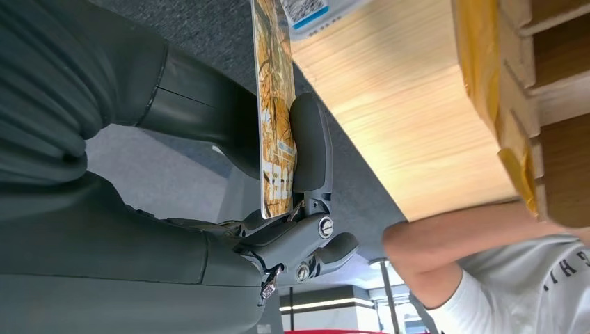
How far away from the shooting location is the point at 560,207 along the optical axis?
15.0 centimetres

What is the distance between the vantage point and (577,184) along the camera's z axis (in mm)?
151

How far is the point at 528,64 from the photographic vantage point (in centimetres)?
11.2

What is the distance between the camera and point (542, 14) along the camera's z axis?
10.2cm

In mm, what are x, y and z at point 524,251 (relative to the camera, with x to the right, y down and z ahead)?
(428, 161, 573)

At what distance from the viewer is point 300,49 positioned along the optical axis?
20.4cm

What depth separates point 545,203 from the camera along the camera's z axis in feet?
0.49

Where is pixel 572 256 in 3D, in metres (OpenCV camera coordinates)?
(0.492, 0.161, 0.545)

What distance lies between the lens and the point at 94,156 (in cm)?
129.8

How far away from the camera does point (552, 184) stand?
156 mm

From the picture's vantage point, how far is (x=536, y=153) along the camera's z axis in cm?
13.4
